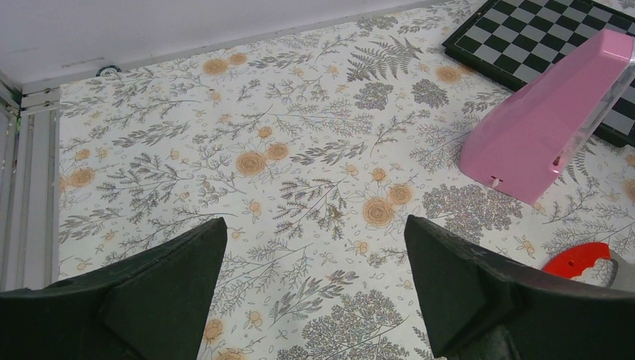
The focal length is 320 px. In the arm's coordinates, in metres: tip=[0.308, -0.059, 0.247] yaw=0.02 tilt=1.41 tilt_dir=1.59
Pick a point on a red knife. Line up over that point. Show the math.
Red knife: pixel (567, 265)
Spot straight below the gripper: (312, 311)
Gap right in the picture ≈ 0.304 m
Gap up in the picture ≈ 0.052 m
Picture right, in the arm's axes = (cos(yaw), sin(yaw)) = (cos(0.02), sin(0.02)) = (1.000, 0.020)
Picture up, in the arm's axes = (-sin(yaw), cos(yaw)) = (-0.020, 1.000)
Move = gap right * picture right + gap up * picture up = 0.304 * (1.000, 0.020) + 0.052 * (-0.020, 1.000) = (0.303, 0.058) m
New position = tip + move = (0.308, -0.059) + (0.303, 0.058) = (0.611, -0.001) m
Distance to move = sqrt(0.303^2 + 0.058^2) = 0.309 m
Lined up to begin with (within 0.02 m)? 0.309 >= 0.02, so no
